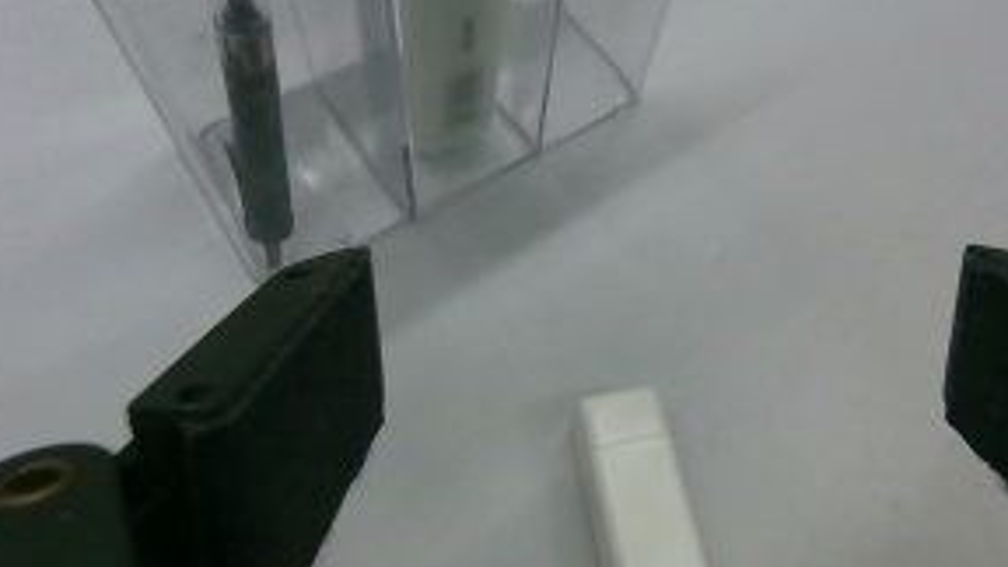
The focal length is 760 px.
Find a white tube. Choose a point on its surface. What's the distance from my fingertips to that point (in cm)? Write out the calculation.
Where the fingertips would meet: at (669, 285), depth ≈ 11.4 cm
White tube: at (649, 526), depth ≈ 15.8 cm
Ahead = object depth - fingertip depth = 15.8 - 11.4 = 4.4 cm
Right of the fingertips ≈ 0.0 cm
Down from the fingertips ≈ 5.3 cm
Distance = sqrt(ahead^2 + right^2 + down^2) = sqrt(4.4^2 + 0.0^2 + 5.3^2) = 6.9 cm
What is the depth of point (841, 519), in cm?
18.5
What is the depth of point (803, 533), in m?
0.182
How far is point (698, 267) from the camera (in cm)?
21.5
